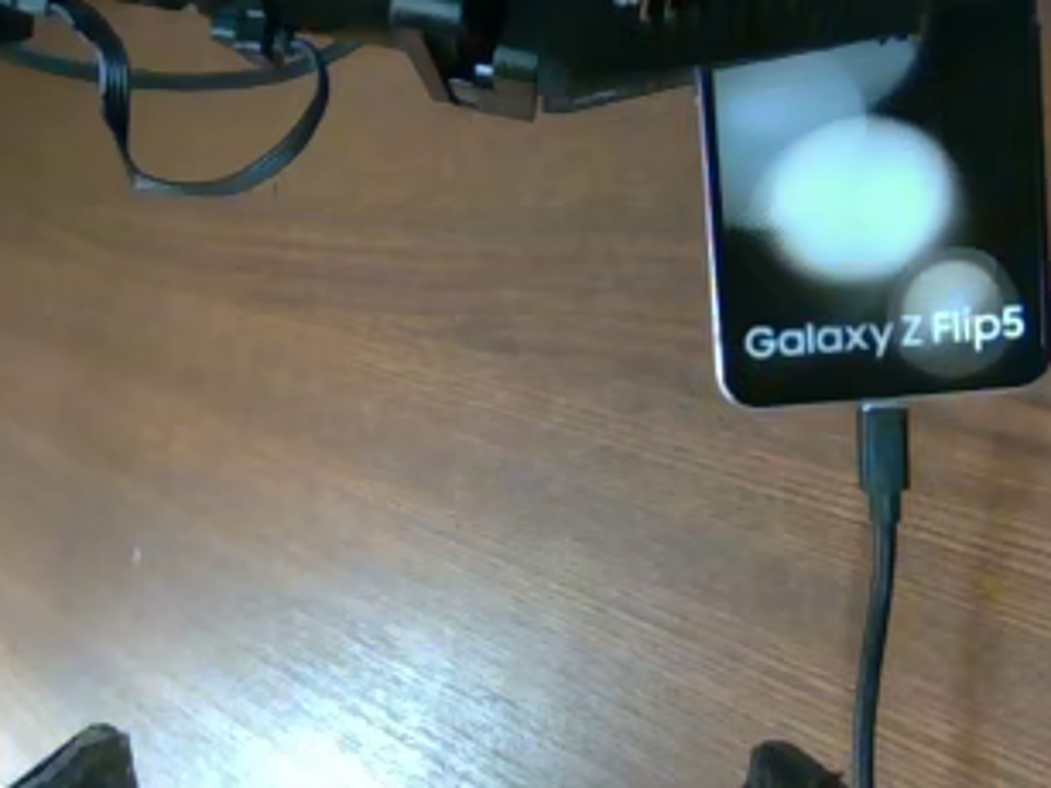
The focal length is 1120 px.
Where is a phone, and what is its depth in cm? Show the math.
Location: (878, 166)
Opposite edges: (699, 90), (1038, 74)
Span in pixels = sqrt((1038 - 699)**2 + (90 - 74)**2) = 339 px
Real span ~ 7.1 cm
Distance = focal length * real span / span in pixels = 1120 * 7.1 / 339 = 23.5 cm
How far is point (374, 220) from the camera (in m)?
0.409
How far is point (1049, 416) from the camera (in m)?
0.242
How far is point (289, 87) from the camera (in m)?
0.458
